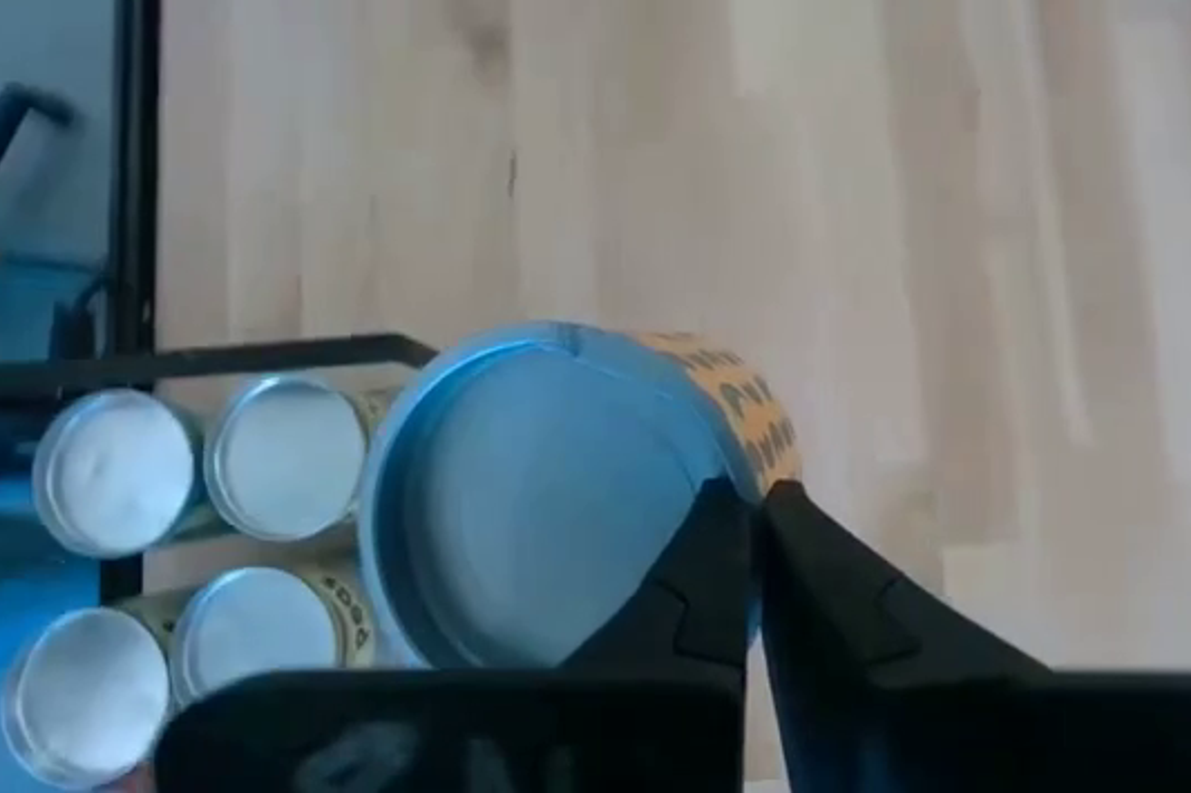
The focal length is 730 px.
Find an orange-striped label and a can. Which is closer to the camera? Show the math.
Orange-striped label: at (734, 387), depth ≈ 11.6 cm
Can: at (119, 490), depth ≈ 30.0 cm
Comparison: 11.6 < 30.0
Closer: orange-striped label
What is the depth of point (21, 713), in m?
0.29
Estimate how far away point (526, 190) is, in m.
0.45
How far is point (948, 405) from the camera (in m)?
0.43
